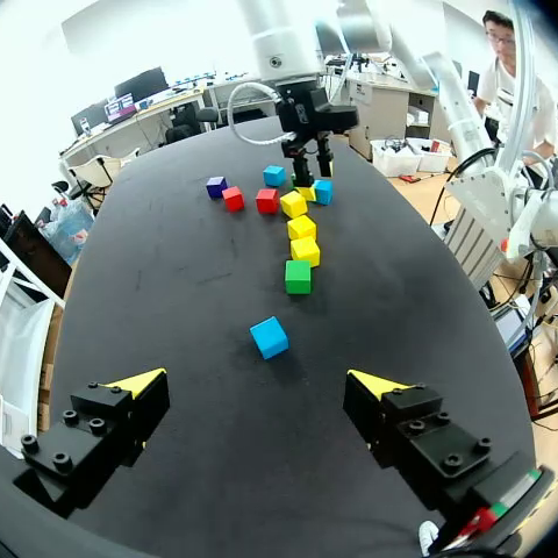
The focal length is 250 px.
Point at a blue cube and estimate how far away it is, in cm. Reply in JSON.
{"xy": [271, 340], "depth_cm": 24.6}
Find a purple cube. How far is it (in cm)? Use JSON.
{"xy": [216, 185], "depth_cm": 43.9}
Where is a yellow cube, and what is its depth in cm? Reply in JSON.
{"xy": [305, 249], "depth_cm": 30.7}
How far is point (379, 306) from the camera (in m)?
0.275
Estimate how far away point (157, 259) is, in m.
0.389
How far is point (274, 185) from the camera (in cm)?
45.0
